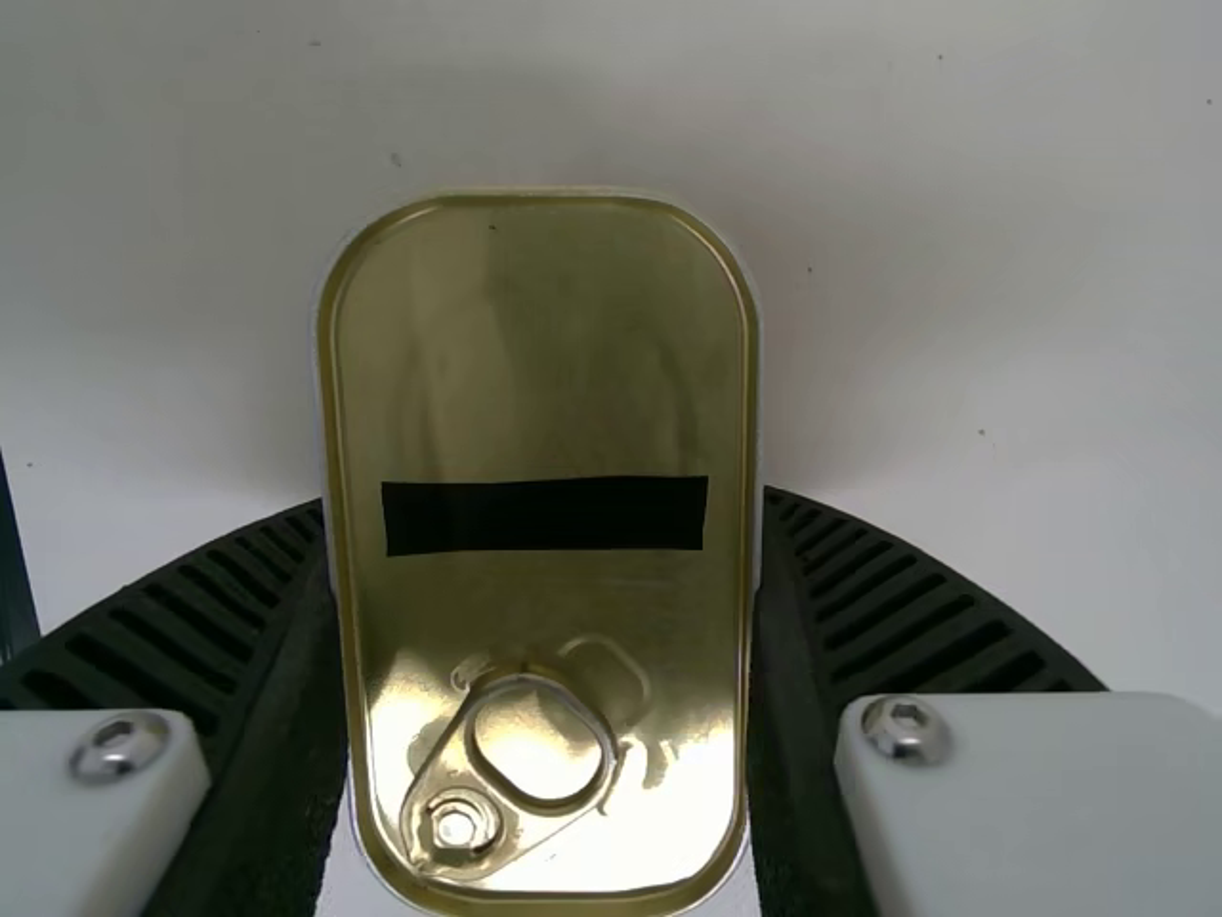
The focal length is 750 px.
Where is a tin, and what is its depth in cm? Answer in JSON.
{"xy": [535, 381], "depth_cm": 9.0}
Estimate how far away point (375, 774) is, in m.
0.107
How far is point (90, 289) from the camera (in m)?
0.139
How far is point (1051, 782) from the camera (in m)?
0.057
